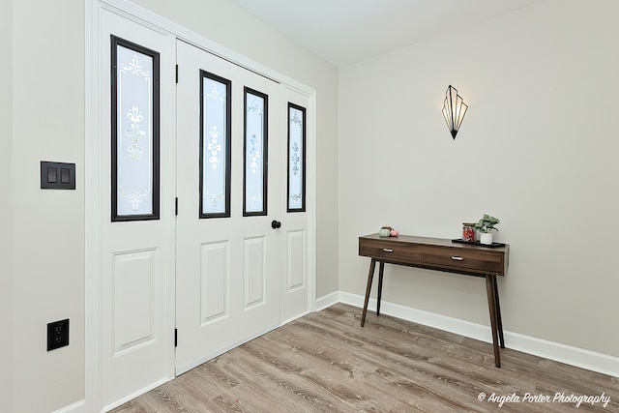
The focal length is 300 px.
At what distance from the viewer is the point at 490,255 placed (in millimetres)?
2170

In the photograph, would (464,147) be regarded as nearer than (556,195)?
No

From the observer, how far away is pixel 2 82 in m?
1.36

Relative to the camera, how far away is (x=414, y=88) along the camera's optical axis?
9.67ft

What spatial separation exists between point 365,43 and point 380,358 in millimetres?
2776

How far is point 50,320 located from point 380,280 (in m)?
2.49

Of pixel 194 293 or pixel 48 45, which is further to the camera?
pixel 194 293

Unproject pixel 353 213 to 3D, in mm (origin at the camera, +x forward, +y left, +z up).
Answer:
(3424, -495, -76)

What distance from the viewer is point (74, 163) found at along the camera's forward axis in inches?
62.3

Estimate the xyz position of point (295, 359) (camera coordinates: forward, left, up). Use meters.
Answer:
(2.24, 0.10, -1.13)

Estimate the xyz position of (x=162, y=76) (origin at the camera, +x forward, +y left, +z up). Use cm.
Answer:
(194, 93, 83)

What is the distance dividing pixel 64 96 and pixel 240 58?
4.14 feet

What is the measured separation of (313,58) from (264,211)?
1708mm

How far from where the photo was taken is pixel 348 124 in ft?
11.3

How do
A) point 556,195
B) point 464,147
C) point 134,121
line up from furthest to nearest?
point 464,147 > point 556,195 > point 134,121

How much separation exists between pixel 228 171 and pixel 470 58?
7.48 ft

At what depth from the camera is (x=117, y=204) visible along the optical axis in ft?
5.75

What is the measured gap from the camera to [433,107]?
2.84 metres

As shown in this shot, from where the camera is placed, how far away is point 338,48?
3.05m

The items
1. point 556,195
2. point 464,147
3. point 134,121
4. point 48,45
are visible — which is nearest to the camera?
point 48,45

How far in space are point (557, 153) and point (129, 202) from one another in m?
2.98

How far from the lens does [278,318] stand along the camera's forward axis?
110 inches
